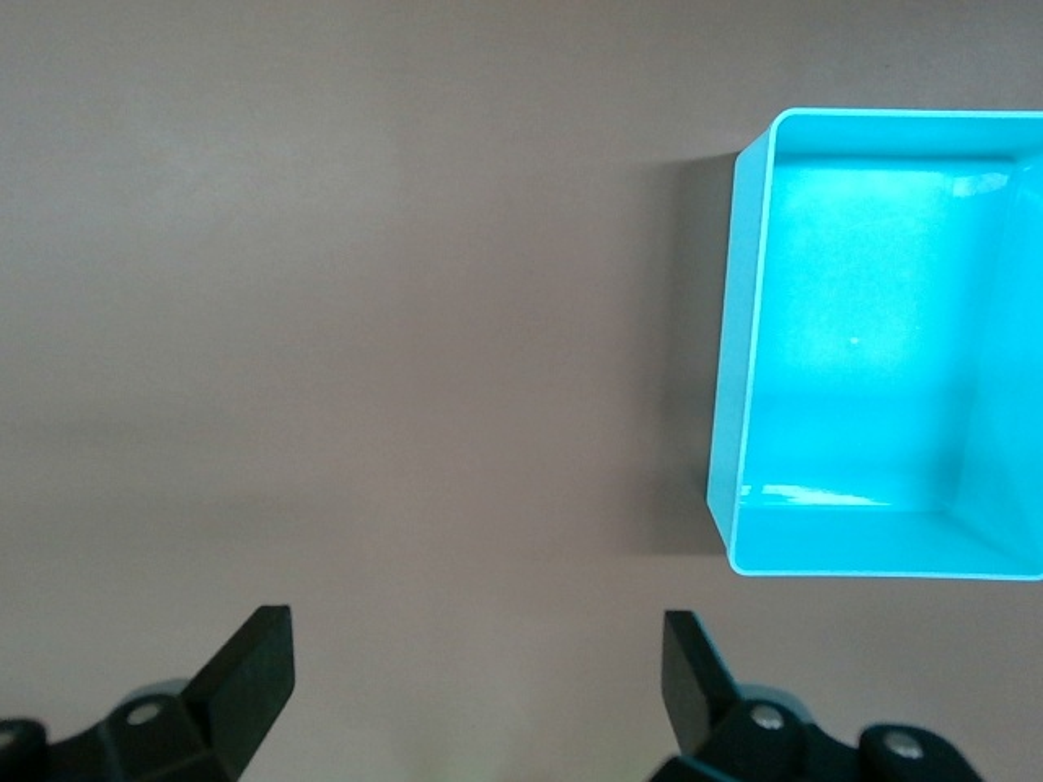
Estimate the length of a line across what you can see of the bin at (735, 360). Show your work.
Physical size ≈ 31.0 cm
Edges: (874, 575), (881, 109)
Size in pixels = √((881 − 874)² + (575 − 109)²) = 466 px
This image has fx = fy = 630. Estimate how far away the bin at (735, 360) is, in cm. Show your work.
Depth = focal length × physical size / size in pixels = 630 × 31.0 / 466 = 41.9 cm
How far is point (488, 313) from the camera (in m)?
0.501
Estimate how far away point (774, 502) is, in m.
0.547
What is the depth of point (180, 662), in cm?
57.7
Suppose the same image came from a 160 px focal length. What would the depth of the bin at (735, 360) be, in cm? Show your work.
Depth = focal length × physical size / size in pixels = 160 × 31.0 / 466 = 10.6 cm
